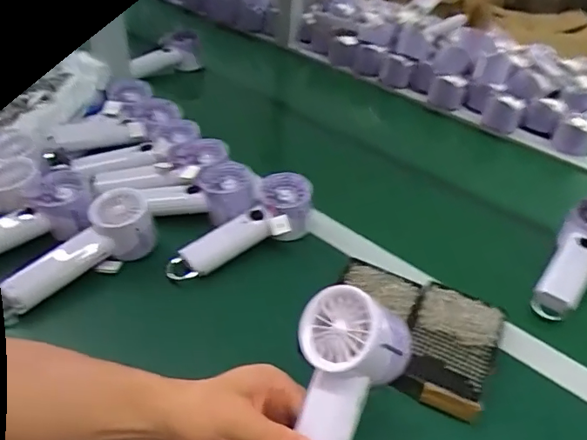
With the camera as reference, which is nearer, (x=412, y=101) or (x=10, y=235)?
(x=10, y=235)

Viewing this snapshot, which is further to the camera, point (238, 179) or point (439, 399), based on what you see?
point (238, 179)

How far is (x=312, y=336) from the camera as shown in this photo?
392 millimetres

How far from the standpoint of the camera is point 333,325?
1.272 feet

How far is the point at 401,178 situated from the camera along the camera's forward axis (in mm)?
1161

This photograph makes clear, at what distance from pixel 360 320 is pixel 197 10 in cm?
108.7

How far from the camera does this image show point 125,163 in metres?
0.700

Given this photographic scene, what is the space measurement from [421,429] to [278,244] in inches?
10.84

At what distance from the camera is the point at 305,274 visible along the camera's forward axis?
64.0 centimetres

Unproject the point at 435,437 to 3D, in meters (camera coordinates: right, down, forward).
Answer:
(0.128, 0.198, 0.478)

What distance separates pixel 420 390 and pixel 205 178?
354mm

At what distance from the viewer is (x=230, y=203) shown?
65.3cm

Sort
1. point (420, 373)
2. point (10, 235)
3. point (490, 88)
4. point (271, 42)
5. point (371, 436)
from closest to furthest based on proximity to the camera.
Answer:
point (371, 436), point (420, 373), point (10, 235), point (490, 88), point (271, 42)

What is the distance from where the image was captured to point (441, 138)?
1.108 meters

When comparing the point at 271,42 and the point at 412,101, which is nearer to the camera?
the point at 412,101

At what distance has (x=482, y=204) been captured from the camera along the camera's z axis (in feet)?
3.860

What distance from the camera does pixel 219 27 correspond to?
1.225m

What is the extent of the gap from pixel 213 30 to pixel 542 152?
0.761 meters

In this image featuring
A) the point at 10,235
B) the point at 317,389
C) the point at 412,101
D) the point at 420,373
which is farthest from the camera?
the point at 412,101

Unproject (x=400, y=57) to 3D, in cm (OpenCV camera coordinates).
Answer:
(21.6, -32.9, 106.9)

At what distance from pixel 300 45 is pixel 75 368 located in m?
0.935

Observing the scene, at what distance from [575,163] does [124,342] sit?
800 millimetres

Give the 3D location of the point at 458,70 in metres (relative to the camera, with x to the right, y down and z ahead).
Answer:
(0.323, -0.293, 1.034)
